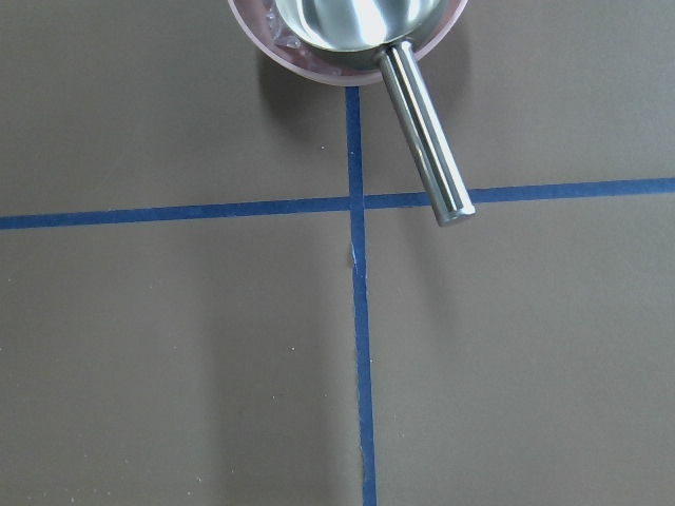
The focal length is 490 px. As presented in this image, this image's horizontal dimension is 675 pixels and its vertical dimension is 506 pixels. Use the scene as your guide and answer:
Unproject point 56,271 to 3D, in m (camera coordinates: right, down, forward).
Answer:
(-0.218, 0.015, 0.376)

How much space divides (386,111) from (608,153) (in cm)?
15.4

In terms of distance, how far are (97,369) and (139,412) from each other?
4.7 cm

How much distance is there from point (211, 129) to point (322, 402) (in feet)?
0.712

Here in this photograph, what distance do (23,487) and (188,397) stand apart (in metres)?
0.156

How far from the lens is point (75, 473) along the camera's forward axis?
1.240ft

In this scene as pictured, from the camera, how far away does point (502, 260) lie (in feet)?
1.121

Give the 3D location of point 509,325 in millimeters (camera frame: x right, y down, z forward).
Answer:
(120, 52, 342)

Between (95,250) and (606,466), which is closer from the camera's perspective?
(606,466)

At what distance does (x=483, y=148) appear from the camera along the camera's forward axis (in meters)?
0.341

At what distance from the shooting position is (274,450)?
36.2 cm

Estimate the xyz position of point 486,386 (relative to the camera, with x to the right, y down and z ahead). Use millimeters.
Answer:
(104, 95, 345)

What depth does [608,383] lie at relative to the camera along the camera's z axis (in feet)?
1.104

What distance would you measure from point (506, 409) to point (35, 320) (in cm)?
36.1

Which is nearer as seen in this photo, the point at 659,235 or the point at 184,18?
the point at 659,235

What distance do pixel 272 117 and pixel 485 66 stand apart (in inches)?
6.08

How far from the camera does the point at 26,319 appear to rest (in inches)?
14.93

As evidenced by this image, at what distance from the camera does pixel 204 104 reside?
36.1 cm

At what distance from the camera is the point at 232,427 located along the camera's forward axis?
0.364m

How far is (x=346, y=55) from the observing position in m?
0.254

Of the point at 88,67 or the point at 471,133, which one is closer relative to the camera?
the point at 471,133
